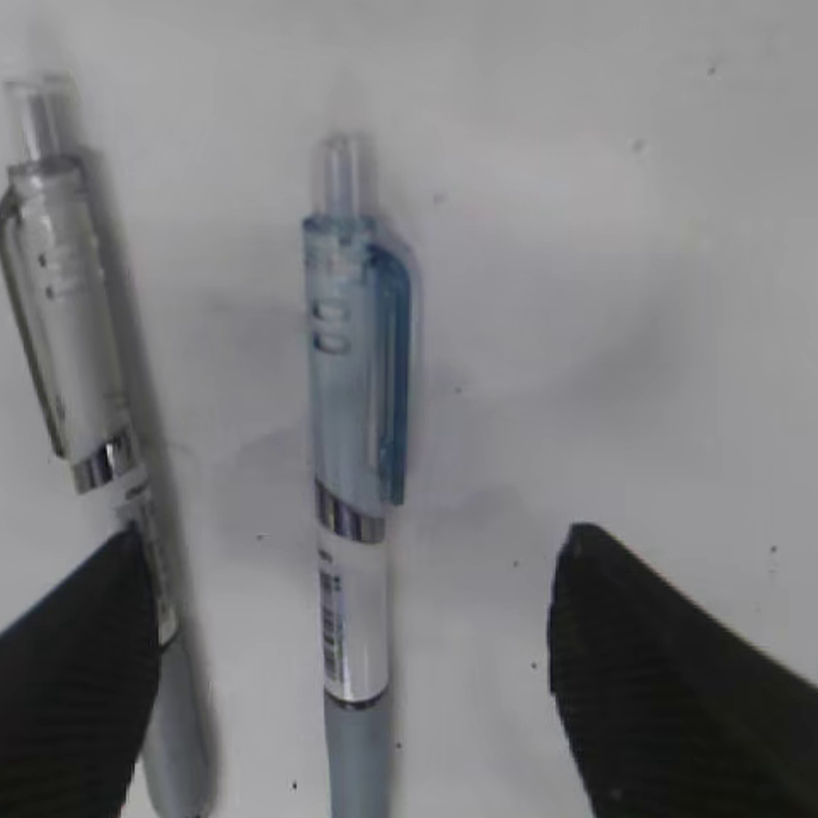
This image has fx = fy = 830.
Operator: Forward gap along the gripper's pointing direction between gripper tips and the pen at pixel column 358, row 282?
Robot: 1.7 cm forward.
